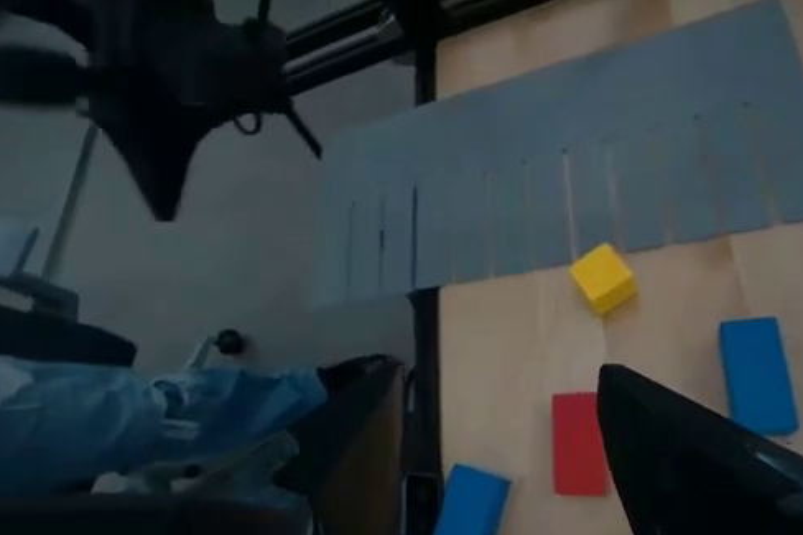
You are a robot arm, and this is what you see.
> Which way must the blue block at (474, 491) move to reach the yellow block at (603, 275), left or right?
Right
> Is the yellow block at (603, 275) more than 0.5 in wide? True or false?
True
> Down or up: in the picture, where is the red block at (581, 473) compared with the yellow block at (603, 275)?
Down
